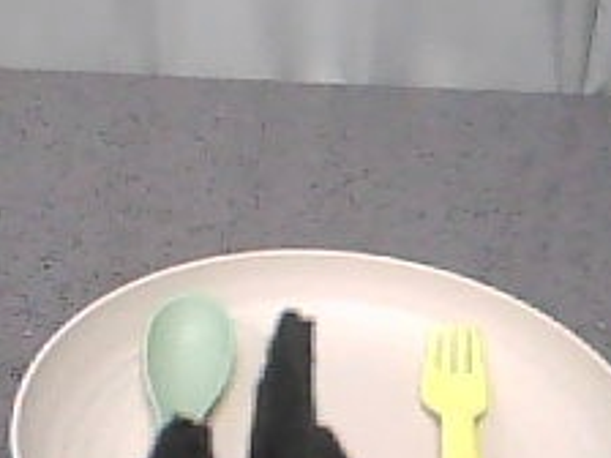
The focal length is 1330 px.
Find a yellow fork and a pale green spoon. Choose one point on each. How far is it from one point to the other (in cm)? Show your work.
Yellow fork: pixel (456, 377), depth ≈ 51.7 cm
Pale green spoon: pixel (189, 342), depth ≈ 51.4 cm
Difference across the image ≈ 10.4 cm
Depth difference = 51.7 − 51.4 = 0.3 cm
Straight-line distance = √(difference across the image² + depth difference²) = √(10.4² + 0.3²) = 10.4 cm
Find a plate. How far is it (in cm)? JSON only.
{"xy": [571, 445], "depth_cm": 48.8}
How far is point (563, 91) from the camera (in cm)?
80.3
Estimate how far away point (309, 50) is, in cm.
79.3
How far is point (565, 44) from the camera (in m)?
0.80
